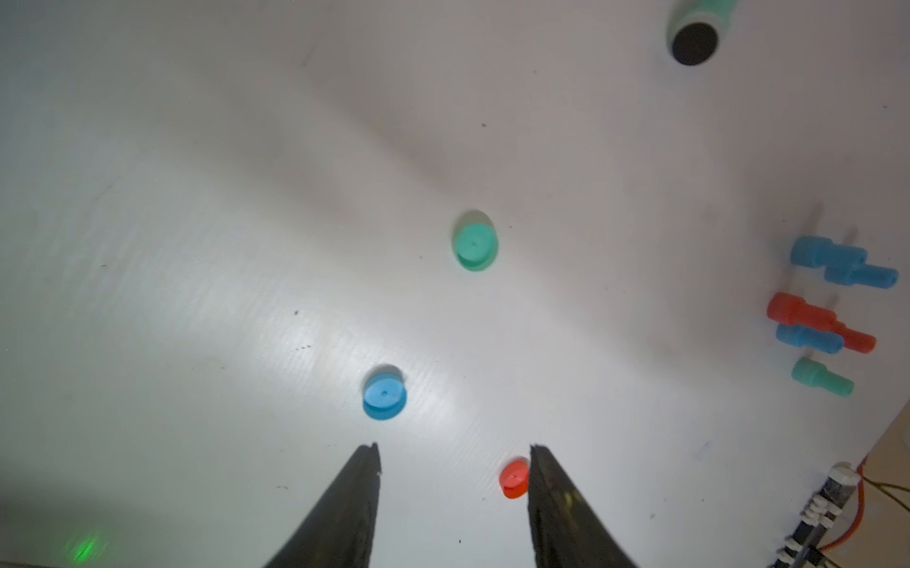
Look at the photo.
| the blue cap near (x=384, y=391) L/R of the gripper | Left. |
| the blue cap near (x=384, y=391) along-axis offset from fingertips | 3.2 inches. |
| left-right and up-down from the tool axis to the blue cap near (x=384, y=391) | Left: 1.6 inches / down: 2.1 inches. |
